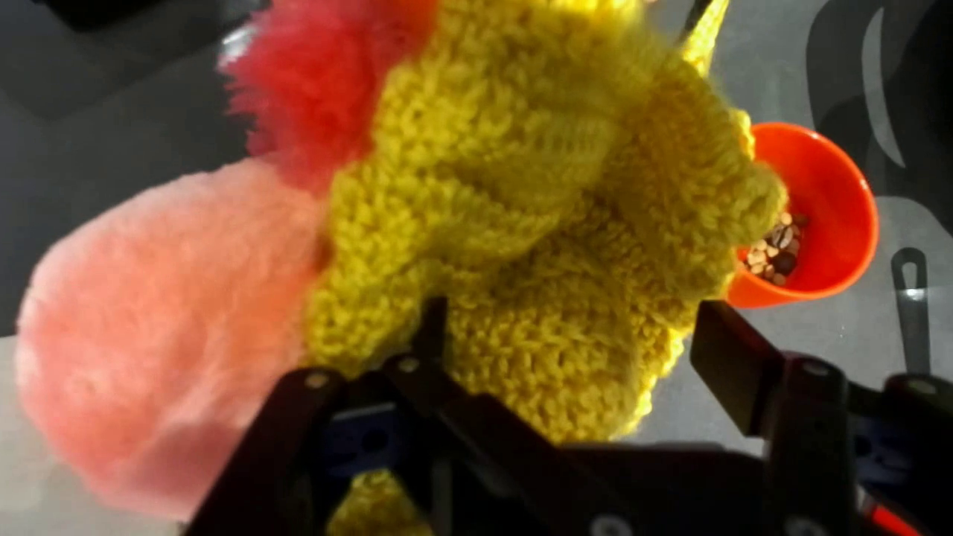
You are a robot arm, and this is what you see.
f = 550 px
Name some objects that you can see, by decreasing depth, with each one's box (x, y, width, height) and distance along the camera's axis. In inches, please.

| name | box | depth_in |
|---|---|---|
| black spoon | [891, 247, 40, 127] | 9.9 |
| orange plastic cup | [727, 123, 152, 185] | 7.9 |
| pink plush toy | [16, 0, 418, 520] | 4.3 |

